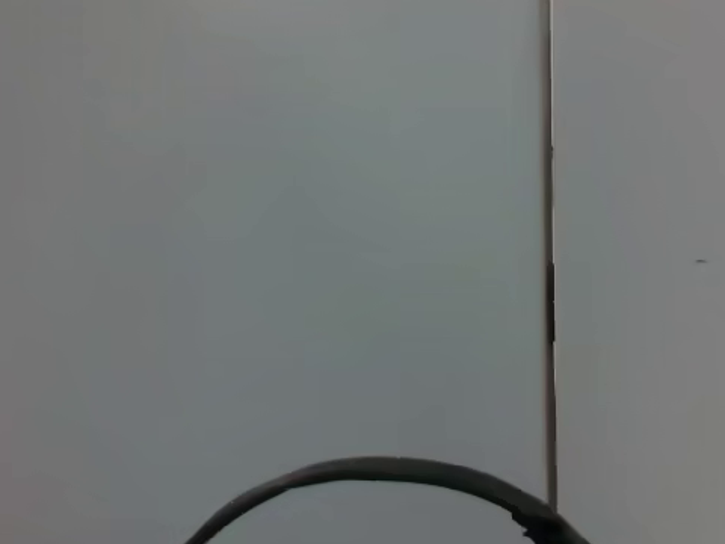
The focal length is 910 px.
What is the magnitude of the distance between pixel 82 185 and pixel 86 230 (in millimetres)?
29

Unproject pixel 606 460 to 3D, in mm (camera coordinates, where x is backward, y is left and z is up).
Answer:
(-470, -126, -97)

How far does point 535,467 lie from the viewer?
1.586 ft

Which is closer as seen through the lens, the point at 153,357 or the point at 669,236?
the point at 669,236

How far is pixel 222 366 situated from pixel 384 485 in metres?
0.122

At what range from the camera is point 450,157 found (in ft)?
1.664

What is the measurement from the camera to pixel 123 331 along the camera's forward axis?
58.5cm

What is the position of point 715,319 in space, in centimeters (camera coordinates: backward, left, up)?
(-45.3, -17.7, -2.4)

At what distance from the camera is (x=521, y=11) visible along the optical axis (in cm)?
49.5

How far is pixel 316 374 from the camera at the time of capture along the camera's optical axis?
1.746 ft

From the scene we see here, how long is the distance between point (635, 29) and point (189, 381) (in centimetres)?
32.9

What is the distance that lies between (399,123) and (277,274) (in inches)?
4.52

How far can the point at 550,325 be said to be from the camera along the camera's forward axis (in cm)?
48.5

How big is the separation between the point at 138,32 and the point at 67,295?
17.3cm

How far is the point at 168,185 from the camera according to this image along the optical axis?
22.62 inches

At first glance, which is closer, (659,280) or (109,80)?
(659,280)

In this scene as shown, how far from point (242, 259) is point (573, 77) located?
0.721ft

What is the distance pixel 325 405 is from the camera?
1.737ft

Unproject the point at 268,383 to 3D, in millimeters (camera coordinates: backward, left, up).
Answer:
(-544, 55, -65)

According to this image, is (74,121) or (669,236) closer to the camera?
(669,236)

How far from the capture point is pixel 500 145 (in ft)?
1.631
